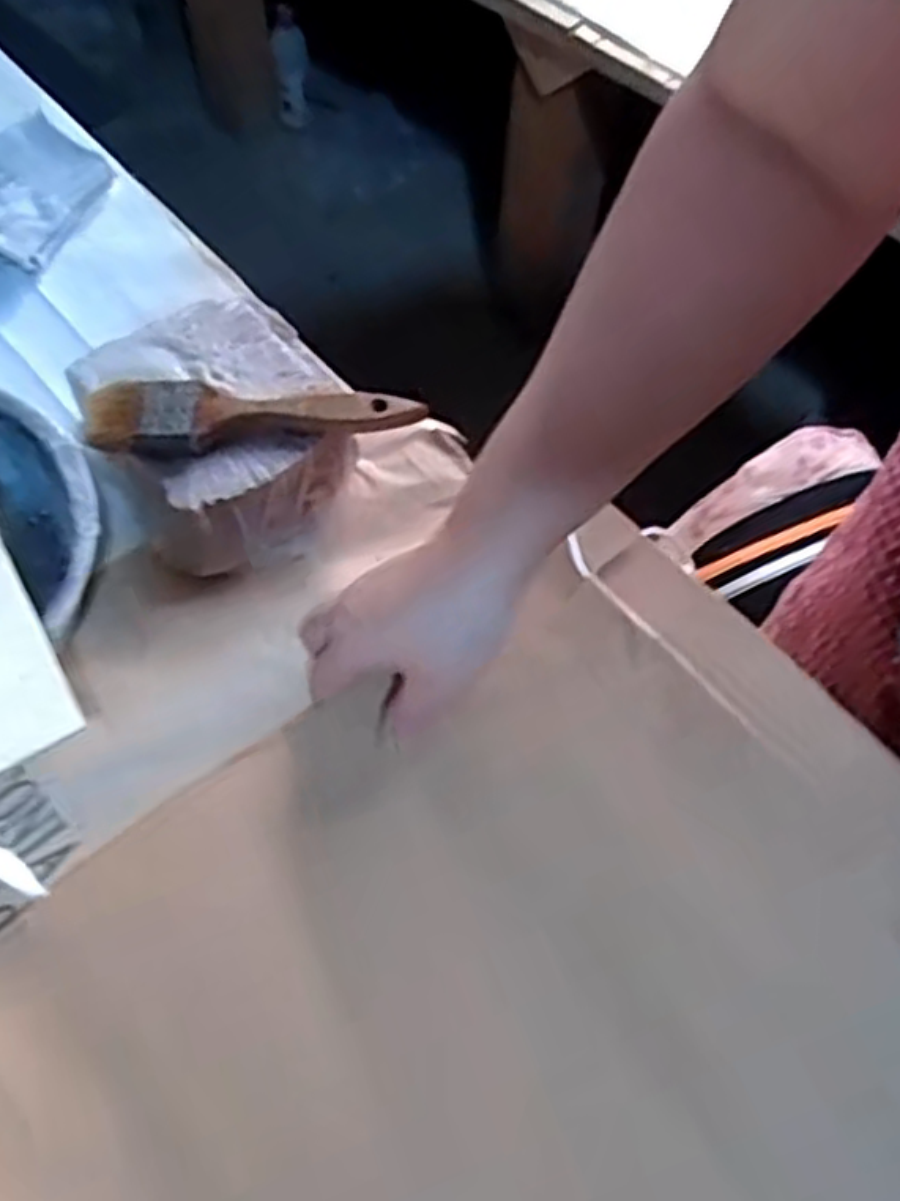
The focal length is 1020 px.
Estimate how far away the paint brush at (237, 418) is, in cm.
54.0
